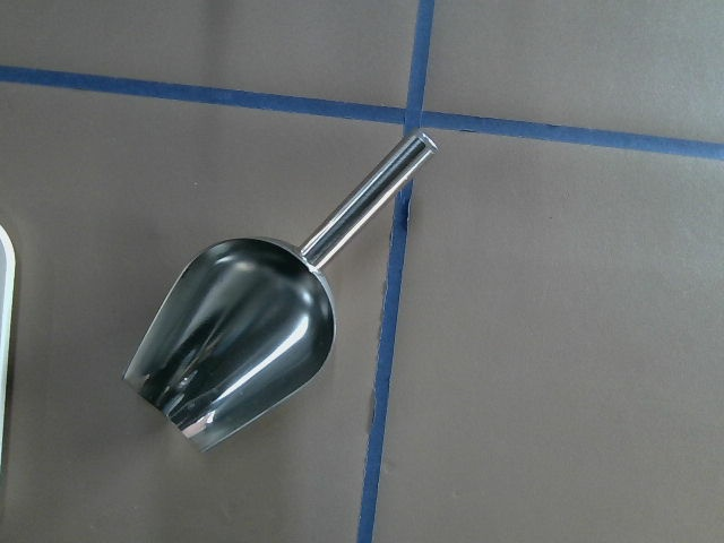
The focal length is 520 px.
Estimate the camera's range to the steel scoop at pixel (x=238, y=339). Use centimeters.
31.2
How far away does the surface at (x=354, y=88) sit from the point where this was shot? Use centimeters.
33.3
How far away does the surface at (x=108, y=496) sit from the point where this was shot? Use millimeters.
350
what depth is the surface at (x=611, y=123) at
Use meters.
0.335
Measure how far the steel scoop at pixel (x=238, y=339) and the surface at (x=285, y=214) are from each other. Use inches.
3.4
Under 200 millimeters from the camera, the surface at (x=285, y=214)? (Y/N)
N
